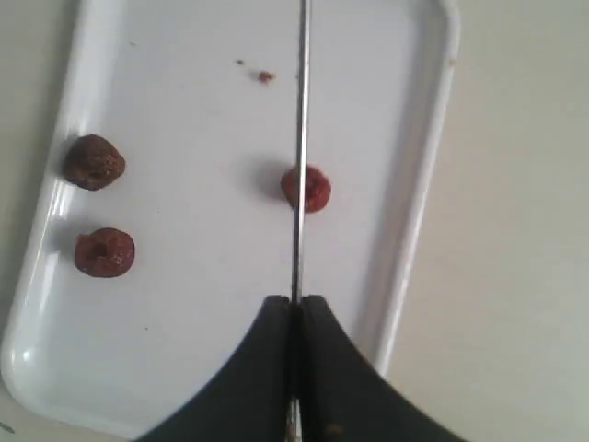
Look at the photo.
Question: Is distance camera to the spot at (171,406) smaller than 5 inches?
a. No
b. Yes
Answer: a

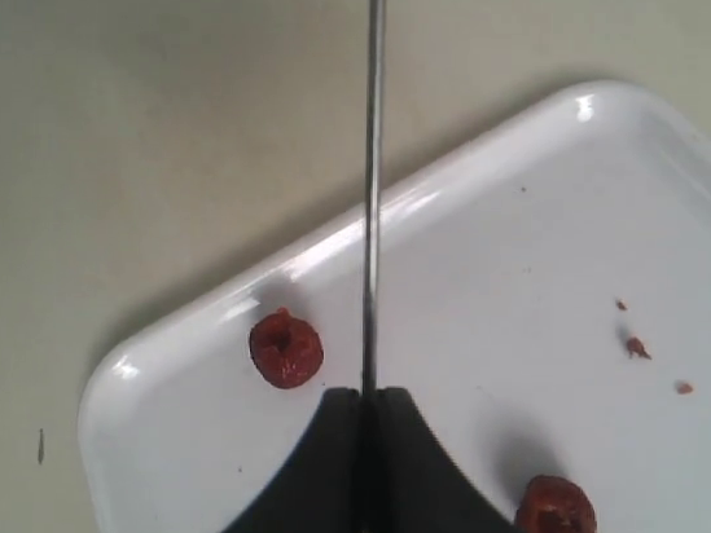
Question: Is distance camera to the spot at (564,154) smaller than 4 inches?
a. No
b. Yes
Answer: a

